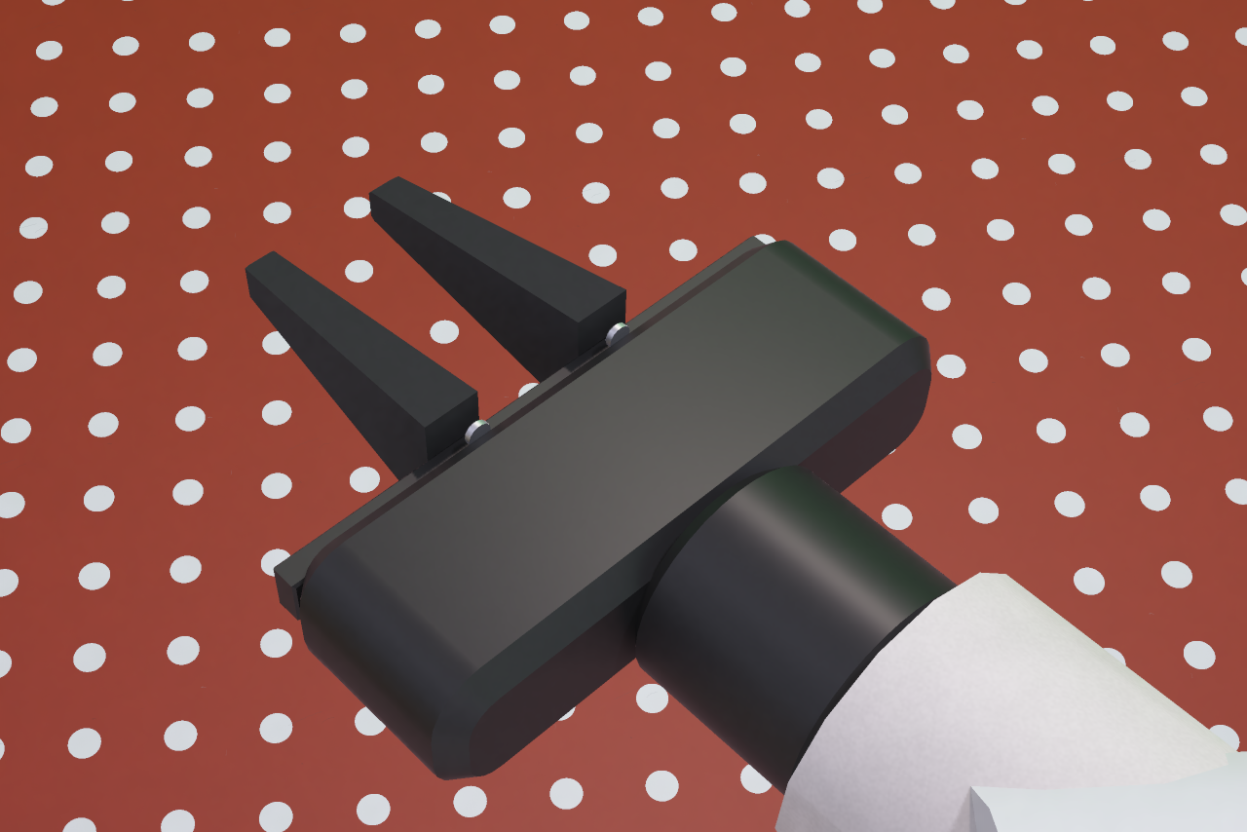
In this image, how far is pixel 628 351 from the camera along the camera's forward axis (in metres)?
0.353

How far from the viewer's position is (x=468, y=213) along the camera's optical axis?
0.385 m

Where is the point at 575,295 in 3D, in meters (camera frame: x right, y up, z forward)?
(-0.009, 0.022, 0.364)

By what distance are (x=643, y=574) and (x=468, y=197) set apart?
1.087 meters

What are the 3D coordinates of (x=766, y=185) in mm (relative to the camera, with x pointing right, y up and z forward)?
(102, 164, 1402)

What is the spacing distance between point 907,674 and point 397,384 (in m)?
0.109

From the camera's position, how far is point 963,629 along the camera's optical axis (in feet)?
0.983

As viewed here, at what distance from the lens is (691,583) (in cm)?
31.9

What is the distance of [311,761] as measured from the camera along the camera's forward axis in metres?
1.157

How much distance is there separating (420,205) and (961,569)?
2.929 ft

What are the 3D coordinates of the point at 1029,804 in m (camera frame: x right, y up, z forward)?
(0.057, -0.055, 0.278)

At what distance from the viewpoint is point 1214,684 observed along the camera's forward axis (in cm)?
119.4

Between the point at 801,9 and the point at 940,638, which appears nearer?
the point at 940,638

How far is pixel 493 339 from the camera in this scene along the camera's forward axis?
1325 millimetres

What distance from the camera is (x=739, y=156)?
141.6 centimetres

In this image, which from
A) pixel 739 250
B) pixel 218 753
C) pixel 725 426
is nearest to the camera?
pixel 725 426

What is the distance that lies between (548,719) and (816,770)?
2.02 inches

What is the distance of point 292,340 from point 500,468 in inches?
2.51

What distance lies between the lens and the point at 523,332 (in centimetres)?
37.7

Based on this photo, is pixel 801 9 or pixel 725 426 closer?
pixel 725 426

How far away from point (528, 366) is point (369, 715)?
0.823 metres

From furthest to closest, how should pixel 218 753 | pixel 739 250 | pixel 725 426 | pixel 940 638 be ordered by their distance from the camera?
1. pixel 218 753
2. pixel 739 250
3. pixel 725 426
4. pixel 940 638

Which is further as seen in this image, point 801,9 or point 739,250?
point 801,9
